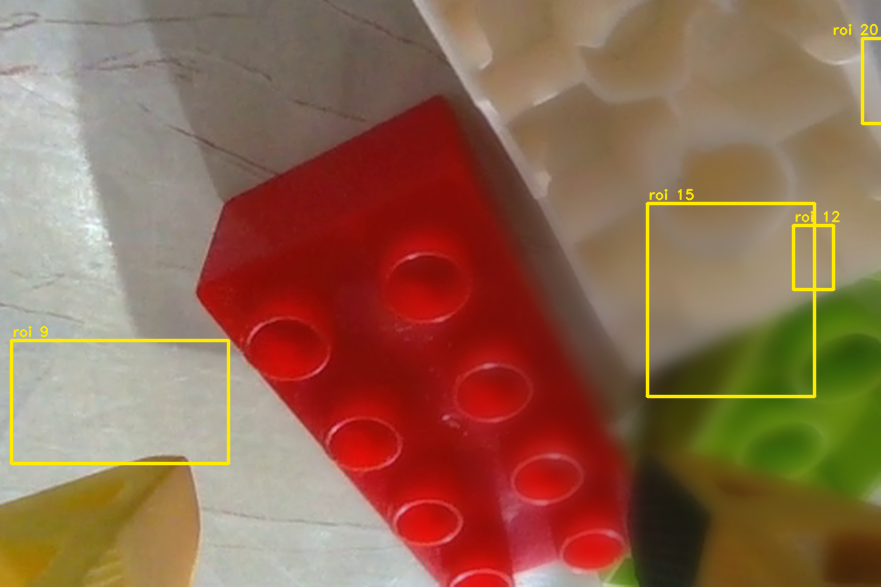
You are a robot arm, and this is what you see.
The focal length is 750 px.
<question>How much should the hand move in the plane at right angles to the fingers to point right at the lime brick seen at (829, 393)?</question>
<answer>0.056 m right / 0.007 m up</answer>
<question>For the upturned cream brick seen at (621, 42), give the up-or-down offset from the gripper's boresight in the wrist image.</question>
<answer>0.056 m up</answer>
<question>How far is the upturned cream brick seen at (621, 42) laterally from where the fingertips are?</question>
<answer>0.019 m right</answer>
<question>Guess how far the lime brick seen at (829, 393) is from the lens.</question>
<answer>approx. 0.099 m</answer>
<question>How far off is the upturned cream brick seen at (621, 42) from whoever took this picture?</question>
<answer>approx. 0.068 m</answer>
